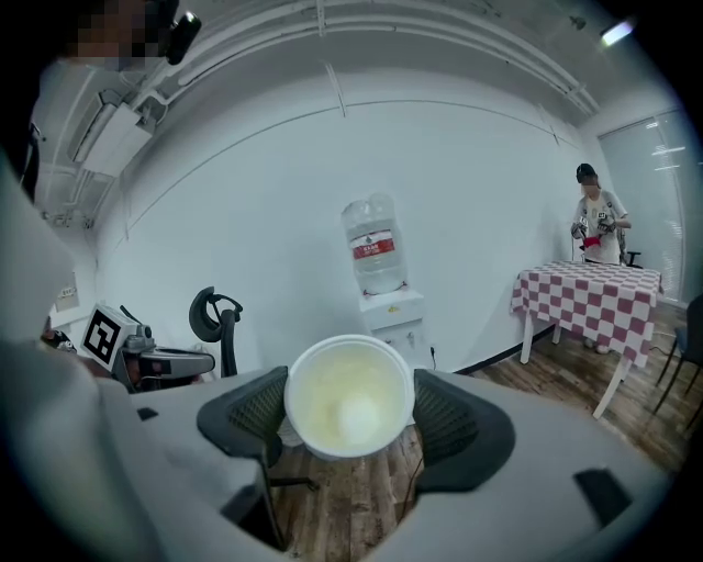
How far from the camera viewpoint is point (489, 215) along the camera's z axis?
0.86 metres

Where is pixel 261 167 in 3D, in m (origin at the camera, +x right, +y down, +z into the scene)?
(-0.565, -0.732, 0.842)

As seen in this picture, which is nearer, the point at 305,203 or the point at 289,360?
the point at 305,203

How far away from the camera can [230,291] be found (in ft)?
3.19

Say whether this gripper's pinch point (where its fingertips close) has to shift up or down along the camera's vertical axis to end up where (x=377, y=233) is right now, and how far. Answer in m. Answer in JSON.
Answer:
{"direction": "up", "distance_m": 0.266}

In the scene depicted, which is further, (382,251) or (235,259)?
(235,259)

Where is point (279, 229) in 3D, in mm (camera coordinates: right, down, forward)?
(-426, -317, 908)

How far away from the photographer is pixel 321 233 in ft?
2.99

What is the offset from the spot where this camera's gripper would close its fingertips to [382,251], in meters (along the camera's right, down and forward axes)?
(0.138, -0.188, 0.582)

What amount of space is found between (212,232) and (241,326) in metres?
0.68

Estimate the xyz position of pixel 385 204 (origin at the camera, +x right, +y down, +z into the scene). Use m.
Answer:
(0.145, -0.347, 0.680)

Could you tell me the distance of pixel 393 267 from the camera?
28.31 inches

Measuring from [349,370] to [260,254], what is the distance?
40.49 inches

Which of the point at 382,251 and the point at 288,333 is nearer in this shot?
the point at 382,251

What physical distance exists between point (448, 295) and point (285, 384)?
3.555ft

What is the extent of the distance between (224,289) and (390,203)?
1.15 m

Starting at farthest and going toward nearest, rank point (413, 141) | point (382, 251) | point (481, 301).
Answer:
point (481, 301), point (413, 141), point (382, 251)

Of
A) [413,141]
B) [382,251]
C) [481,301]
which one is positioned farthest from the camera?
[481,301]

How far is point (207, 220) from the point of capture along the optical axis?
895mm

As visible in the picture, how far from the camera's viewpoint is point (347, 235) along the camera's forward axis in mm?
768

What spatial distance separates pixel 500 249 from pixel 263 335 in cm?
170.7

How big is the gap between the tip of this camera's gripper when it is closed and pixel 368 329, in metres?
0.62

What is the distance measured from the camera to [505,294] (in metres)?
0.94

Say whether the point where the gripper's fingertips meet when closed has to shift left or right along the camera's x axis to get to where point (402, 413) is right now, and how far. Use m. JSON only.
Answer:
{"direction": "right", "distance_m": 0.033}

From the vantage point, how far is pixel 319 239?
0.92 meters

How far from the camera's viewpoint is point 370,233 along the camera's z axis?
680 millimetres

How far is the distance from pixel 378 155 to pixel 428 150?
33.0 centimetres
